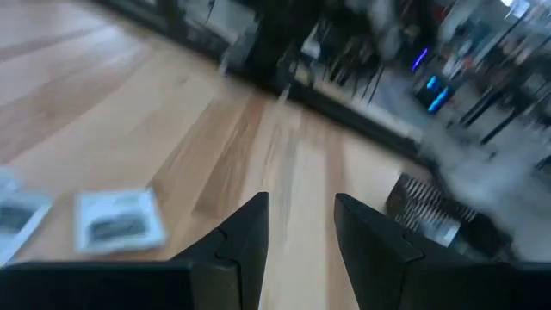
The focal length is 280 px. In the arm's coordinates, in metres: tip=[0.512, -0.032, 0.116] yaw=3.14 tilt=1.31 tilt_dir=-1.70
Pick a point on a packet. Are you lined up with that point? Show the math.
Packet: at (120, 219)
Spot straight below the gripper: below the image
Gap right in the image ≈ -0.078 m
Gap up in the image ≈ 0.056 m
Image right, in the arm's axes = (cos(yaw), sin(yaw)) = (cos(3.14), sin(3.14)) = (-1.000, 0.002)
Image up, in the arm's axes = (-sin(yaw), cos(yaw)) = (-0.002, -1.000)
Move = gap right × image right + gap up × image up = -0.078 × (-1.000, 0.002) + 0.056 × (-0.002, -1.000) = (0.078, -0.056) m
Goal = tip + move = (0.512, -0.032) + (0.078, -0.056) = (0.590, -0.088) m
Distance to move = √(0.078² + (-0.056)²) = 0.096 m
Lined up (within 0.02 m)? 0.096 ≥ 0.02, so no
